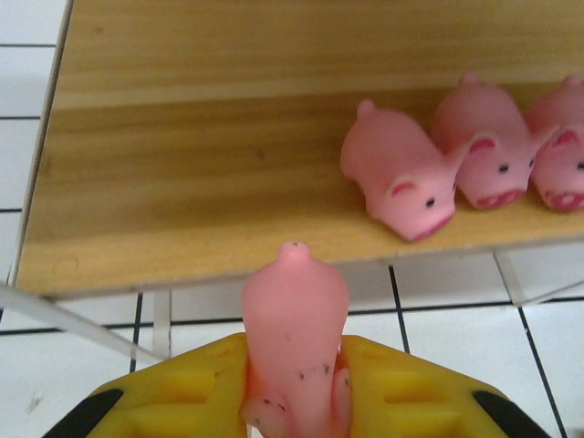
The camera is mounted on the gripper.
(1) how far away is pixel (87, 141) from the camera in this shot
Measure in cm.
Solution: Approx. 14.1 cm
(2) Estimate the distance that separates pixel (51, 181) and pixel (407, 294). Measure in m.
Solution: Approx. 0.251 m
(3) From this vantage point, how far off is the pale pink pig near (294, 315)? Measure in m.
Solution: Approx. 0.082 m
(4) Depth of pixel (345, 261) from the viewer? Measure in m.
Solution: Approx. 0.126 m
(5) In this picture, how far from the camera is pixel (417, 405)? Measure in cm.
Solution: Approx. 6.0 cm
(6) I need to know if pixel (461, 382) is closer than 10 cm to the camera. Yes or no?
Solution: Yes
